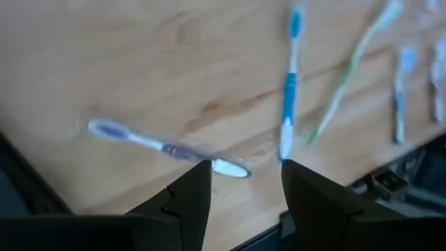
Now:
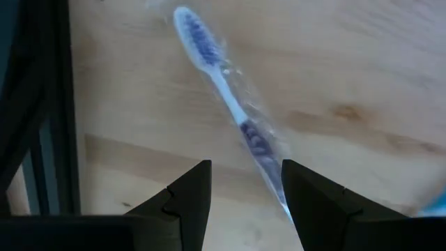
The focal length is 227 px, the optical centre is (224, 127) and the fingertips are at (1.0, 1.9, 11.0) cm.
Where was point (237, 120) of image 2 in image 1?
[159, 148]
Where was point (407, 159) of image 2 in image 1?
[255, 107]
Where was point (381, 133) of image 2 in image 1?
[235, 104]
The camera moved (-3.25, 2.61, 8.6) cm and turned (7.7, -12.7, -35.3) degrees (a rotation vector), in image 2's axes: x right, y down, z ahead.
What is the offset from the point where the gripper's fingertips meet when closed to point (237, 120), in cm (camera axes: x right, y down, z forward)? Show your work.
Match in image 1: (159, 148)
Lens distortion: small
With the camera's turn undone = (159, 148) rotated by (-7.7, 12.7, 35.3) degrees = (199, 150)
Shift in x = 199 - 237 = -38 px
Pixels from centre = 199 - 224 = -25 px
Depth = (focal length * move right - pixels from centre * move ahead) / shift = (227 * (-3.25) - (-25) * 8.6) / (-38) = (-737.75 - (-215)) / (-38) = -522.75 / (-38) = 13.8 cm
Right of the camera = (x - centre x) * depth / focal length = (237 - 224) * 13.8 / 227 = 0.8 cm
Down from the camera = (y - centre y) * depth / focal length = (120 - 127) * 13.8 / 227 = -0.4 cm
Offset = (right, down, depth) - fingertips = (0.8, -0.4, 13.8) - (1.0, 1.9, 11.0) = (-0.2, -2.3, 2.8) cm
Is that point where the fingertips would close? no
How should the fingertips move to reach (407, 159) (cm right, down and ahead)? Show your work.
Match in image 1: (255, 107)
Lens distortion: small
With the camera's turn undone = (255, 107) rotated by (-7.7, 12.7, 35.3) degrees = (303, 174)
Shift in x = 303 - 407 = -104 px
Pixels from centre = 303 - 224 = 79 px
Depth = (focal length * move right - pixels from centre * move ahead) / shift = (227 * (-3.25) - 79 * 8.6) / (-104) = (-737.75 - 679.4) / (-104) = -1417.15 / (-104) = 13.6 cm
Right of the camera ~ 11.1 cm
Down from the camera ~ 1.9 cm
Offset = (right, down, depth) - fingertips = (11.1, 1.9, 13.6) - (1.0, 1.9, 11.0) = (10.1, 0.0, 2.6) cm
Is that point where the fingertips would close? no
